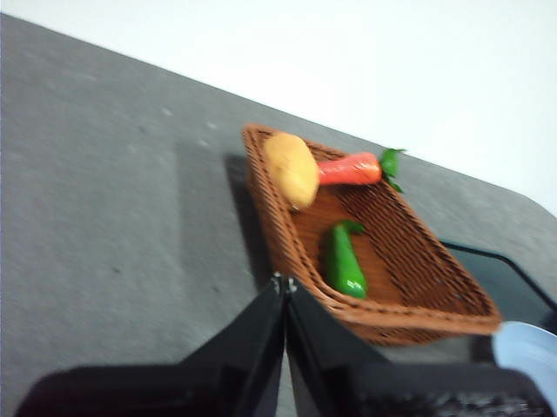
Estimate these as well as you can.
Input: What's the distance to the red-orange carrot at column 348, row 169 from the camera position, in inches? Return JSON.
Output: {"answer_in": 18.7}
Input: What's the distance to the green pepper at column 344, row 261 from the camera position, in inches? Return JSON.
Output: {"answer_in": 13.1}
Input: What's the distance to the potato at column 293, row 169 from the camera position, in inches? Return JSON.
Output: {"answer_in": 15.5}
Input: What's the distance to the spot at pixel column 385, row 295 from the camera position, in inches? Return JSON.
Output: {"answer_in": 14.7}
